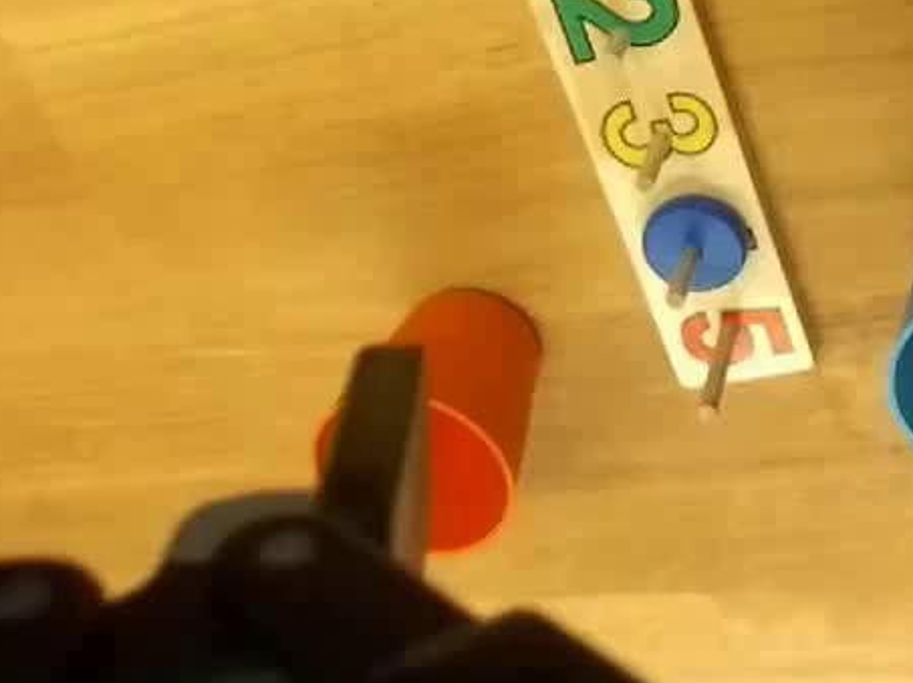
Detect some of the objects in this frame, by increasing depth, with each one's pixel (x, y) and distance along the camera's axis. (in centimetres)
- blue disc: [706, 224]; 52.4 cm
- orange cup: [482, 353]; 55.0 cm

